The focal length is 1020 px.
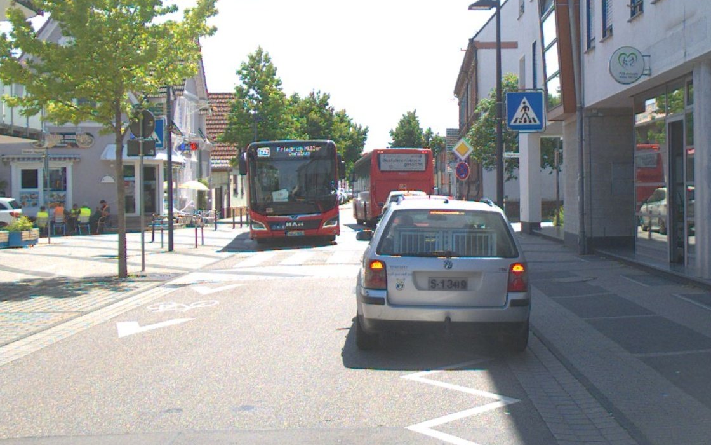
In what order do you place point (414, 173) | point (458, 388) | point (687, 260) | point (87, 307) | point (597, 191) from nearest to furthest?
point (458, 388) → point (87, 307) → point (687, 260) → point (597, 191) → point (414, 173)

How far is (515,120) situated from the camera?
20.3m

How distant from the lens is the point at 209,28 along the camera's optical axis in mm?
20400

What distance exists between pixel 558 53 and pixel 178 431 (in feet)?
58.6

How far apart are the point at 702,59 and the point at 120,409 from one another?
1016cm

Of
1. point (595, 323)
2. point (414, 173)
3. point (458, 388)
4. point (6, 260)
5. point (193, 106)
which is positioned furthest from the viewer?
point (193, 106)

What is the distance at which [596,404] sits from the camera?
7455 mm

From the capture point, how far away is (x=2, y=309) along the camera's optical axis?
50.8 feet

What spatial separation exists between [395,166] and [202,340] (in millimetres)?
29059

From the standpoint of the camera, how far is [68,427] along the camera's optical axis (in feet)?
23.7

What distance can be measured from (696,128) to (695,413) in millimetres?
8565

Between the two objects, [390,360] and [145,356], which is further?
[145,356]

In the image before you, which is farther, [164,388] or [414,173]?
[414,173]

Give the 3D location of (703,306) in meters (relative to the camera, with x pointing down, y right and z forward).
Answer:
(0.99, 4.31, 12.42)

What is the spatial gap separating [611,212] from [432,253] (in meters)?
14.4

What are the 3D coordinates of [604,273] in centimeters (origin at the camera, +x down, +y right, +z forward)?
(85, 433, 1757)

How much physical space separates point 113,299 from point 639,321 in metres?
8.43

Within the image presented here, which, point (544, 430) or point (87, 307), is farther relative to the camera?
point (87, 307)

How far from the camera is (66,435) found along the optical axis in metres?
6.96

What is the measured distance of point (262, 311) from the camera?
13685 millimetres

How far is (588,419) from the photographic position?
22.9 ft

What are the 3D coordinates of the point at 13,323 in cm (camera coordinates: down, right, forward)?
(122, -437, 1361)

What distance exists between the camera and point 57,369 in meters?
9.73
